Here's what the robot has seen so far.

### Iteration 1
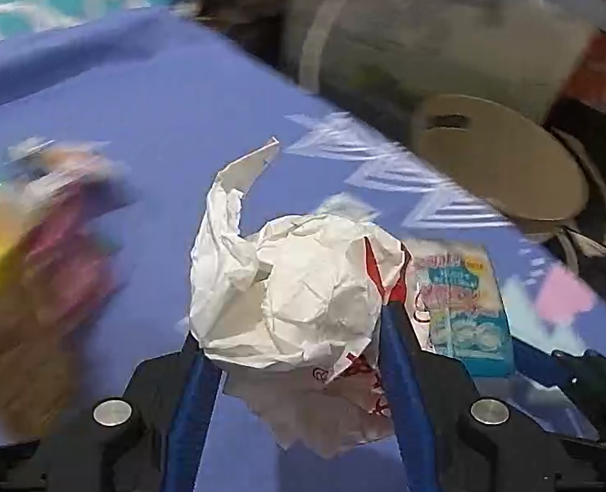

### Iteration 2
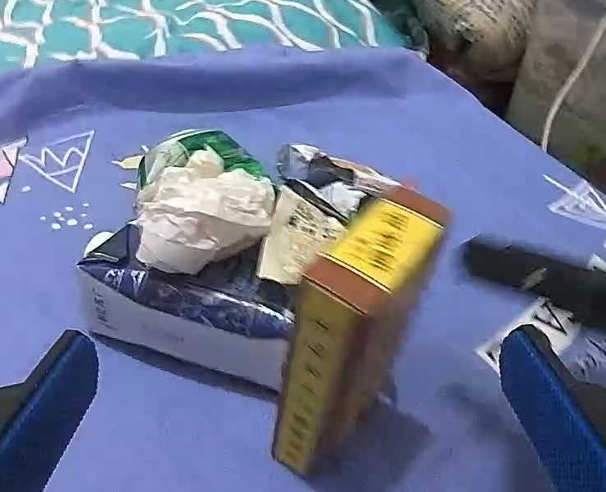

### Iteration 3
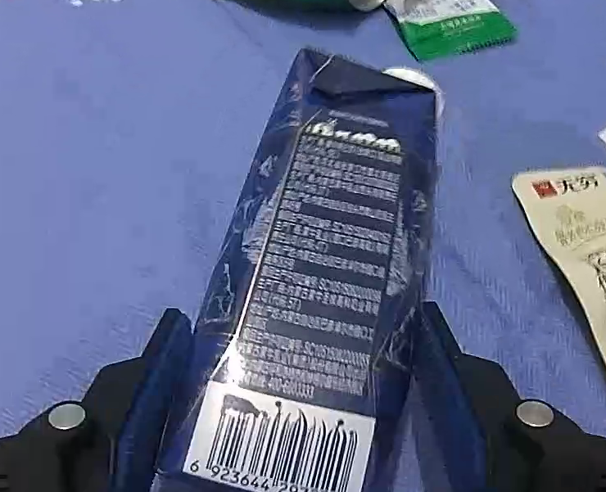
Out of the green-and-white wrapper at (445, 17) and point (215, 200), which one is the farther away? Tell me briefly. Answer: The more distant is the green-and-white wrapper at (445, 17).
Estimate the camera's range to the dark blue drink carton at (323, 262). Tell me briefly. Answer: Looks like 4.4 inches.
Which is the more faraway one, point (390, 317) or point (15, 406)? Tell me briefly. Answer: Farther: point (15, 406)
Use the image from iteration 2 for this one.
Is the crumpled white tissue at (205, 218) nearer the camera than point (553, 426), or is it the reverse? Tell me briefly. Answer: Point (553, 426), it seems.
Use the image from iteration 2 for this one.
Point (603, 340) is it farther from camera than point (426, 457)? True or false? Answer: true
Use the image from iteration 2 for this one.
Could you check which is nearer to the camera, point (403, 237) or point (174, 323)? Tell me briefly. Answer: It looks like point (403, 237) is nearer.
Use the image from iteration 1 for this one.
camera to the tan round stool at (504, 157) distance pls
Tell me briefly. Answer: 23.3 inches, roughly.
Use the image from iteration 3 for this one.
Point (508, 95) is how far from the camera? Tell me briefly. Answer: It's roughly 8.3 inches from the lens.
